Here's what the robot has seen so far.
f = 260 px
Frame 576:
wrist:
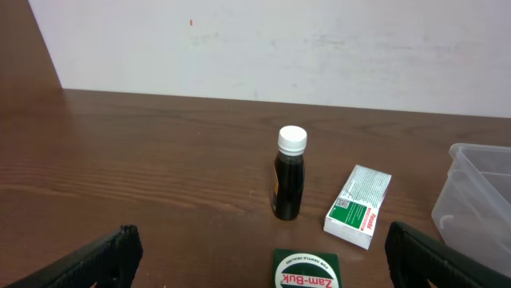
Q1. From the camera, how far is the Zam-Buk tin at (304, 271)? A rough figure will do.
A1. 23 centimetres.

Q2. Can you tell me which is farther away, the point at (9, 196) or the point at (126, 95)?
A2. The point at (126, 95).

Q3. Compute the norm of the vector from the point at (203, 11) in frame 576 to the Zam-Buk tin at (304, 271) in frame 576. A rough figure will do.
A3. 51 centimetres.

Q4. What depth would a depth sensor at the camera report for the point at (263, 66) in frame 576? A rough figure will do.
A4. 57 centimetres.

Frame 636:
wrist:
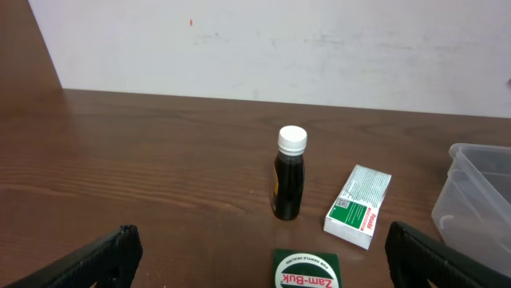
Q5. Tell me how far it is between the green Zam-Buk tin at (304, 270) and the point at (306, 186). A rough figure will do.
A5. 15 centimetres.

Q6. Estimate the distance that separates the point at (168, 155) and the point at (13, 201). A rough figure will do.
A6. 20 centimetres.

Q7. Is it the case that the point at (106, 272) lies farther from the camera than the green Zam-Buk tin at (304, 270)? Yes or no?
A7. No.

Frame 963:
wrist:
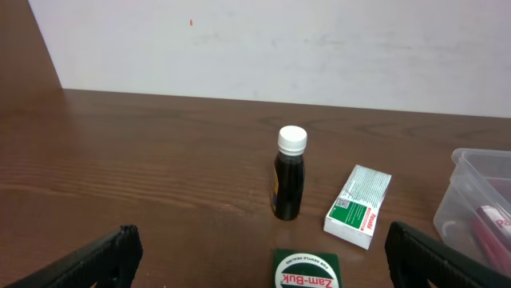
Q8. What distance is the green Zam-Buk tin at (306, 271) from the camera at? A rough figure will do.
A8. 23 centimetres.

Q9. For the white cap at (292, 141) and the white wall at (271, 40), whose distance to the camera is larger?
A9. The white wall.

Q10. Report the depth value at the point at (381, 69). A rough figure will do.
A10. 55 centimetres.

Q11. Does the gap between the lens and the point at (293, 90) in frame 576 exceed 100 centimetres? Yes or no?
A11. No.

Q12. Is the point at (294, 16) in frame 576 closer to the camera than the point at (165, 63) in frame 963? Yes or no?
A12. Yes.

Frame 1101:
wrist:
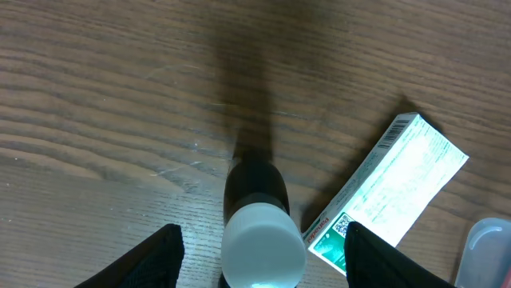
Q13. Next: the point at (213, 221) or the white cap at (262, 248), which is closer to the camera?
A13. The white cap at (262, 248).

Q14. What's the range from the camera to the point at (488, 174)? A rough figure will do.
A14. 21 centimetres.

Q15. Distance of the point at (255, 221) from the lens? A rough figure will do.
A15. 9 centimetres.

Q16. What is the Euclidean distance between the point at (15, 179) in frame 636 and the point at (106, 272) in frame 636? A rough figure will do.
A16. 41 centimetres.

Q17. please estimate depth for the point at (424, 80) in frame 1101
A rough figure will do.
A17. 20 centimetres.

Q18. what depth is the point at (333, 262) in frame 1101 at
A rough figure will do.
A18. 18 centimetres.

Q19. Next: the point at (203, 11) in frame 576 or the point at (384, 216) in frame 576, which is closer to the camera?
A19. The point at (384, 216) in frame 576.

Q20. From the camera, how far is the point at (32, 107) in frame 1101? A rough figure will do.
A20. 18 centimetres.

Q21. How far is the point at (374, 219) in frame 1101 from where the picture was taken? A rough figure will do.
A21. 18 centimetres.

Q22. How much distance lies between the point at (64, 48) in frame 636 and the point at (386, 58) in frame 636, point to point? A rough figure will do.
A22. 72 centimetres.

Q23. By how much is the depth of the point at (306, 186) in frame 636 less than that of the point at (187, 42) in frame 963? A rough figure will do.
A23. 19 centimetres.

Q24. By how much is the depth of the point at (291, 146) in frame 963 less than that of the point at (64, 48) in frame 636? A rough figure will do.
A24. 33 centimetres.

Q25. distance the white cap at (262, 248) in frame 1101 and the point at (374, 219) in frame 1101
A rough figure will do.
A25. 12 centimetres.

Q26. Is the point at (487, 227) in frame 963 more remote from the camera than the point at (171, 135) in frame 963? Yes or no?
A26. No.

